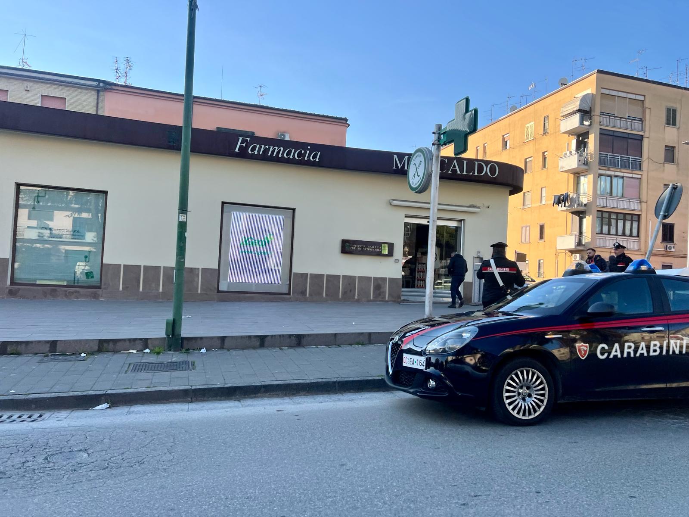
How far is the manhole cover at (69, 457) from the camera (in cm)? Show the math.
Edge pixels: (45, 458), (88, 455)
Actual size ≈ 34.3 cm
Size in the image = sqrt((88 - 45)^2 + (458 - 455)^2) = 43 px
Focal length ≈ 520 px
Depth = focal length * actual size / size in the image = 520 * 34.3 / 43 = 414.8 cm
